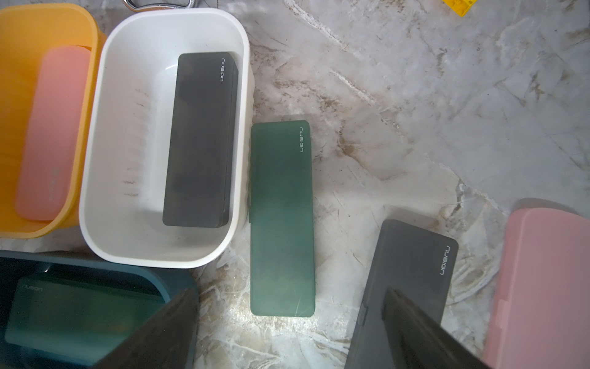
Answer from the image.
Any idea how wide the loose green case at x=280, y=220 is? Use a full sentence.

The breadth of the loose green case at x=280, y=220 is about 70 millimetres.

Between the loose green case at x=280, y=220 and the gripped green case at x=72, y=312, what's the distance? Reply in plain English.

Straight-line distance, the loose green case at x=280, y=220 to the gripped green case at x=72, y=312: 250 millimetres.

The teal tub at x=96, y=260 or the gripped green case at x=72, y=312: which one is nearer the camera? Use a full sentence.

When the teal tub at x=96, y=260 and the gripped green case at x=72, y=312 are compared by distance to the camera, the closer is the teal tub.

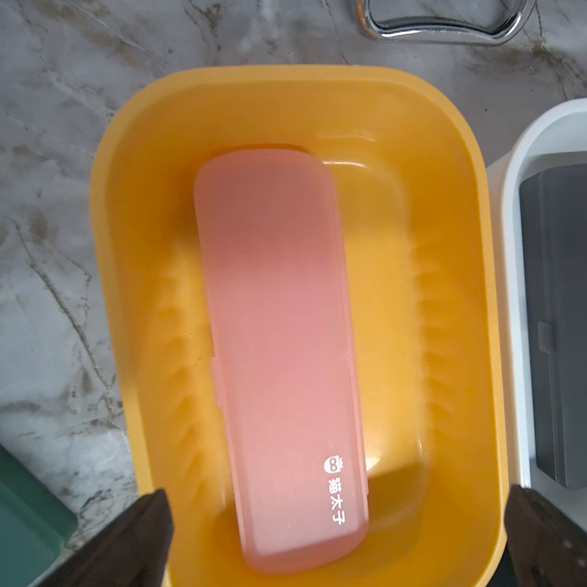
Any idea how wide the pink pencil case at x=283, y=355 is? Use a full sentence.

The breadth of the pink pencil case at x=283, y=355 is about 75 millimetres.

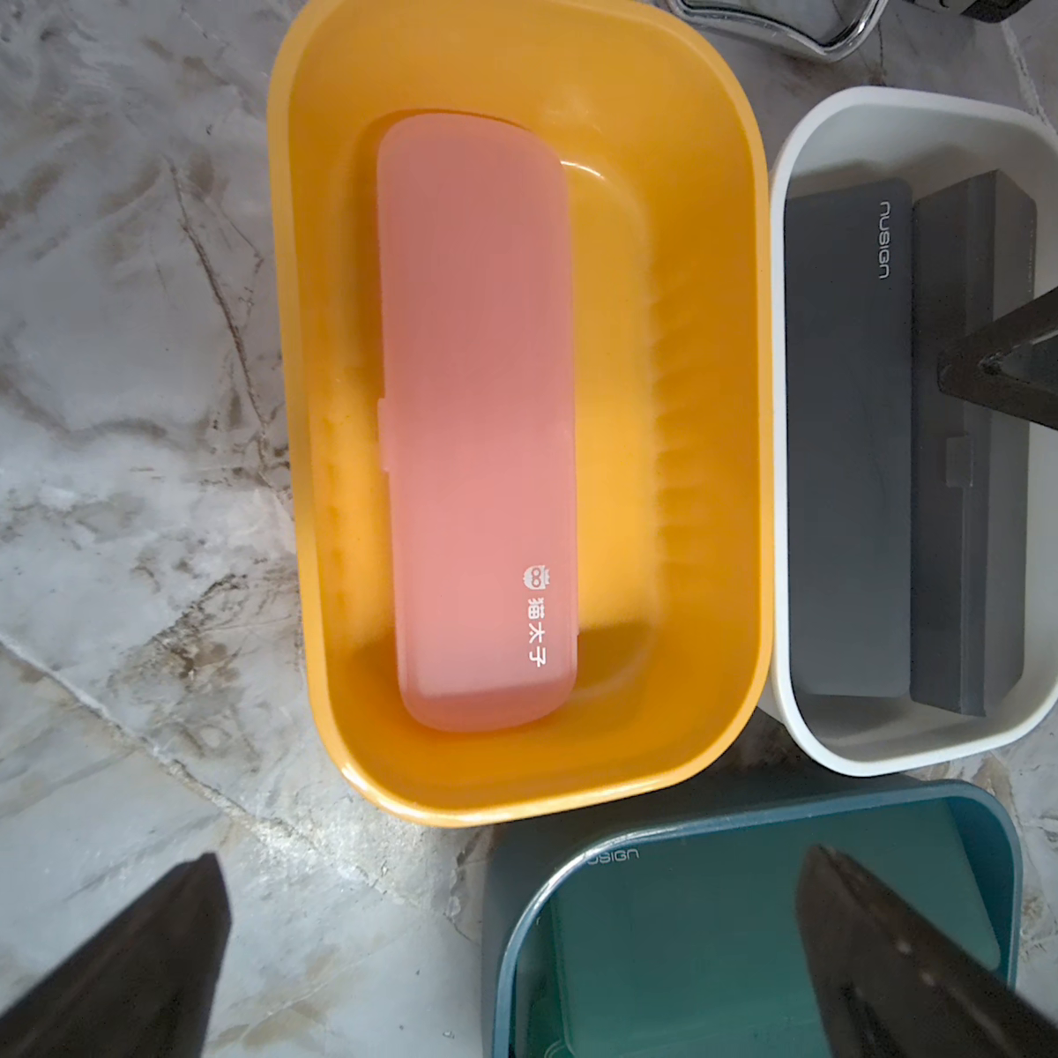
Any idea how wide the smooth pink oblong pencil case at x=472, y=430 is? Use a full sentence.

The breadth of the smooth pink oblong pencil case at x=472, y=430 is about 76 millimetres.

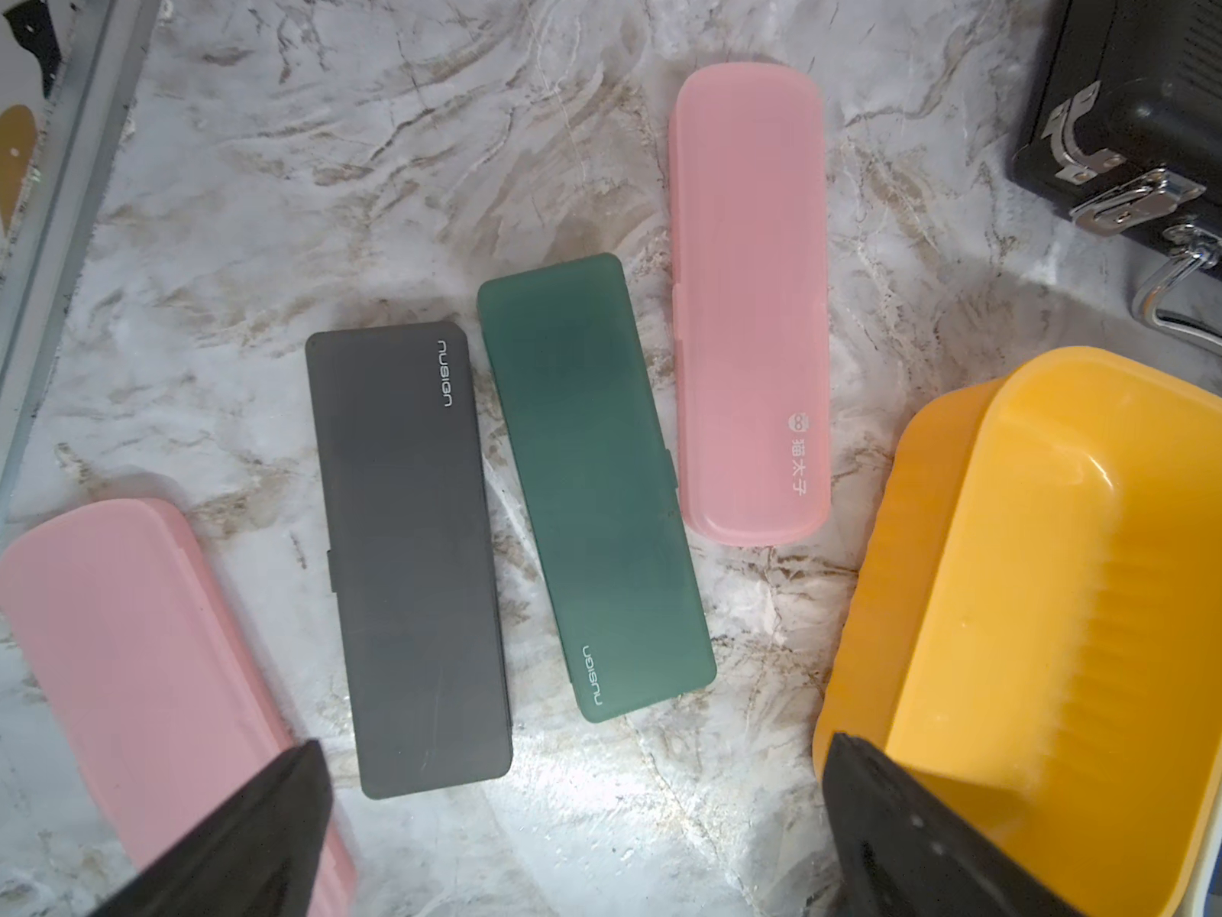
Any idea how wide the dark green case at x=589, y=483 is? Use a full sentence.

The breadth of the dark green case at x=589, y=483 is about 72 millimetres.

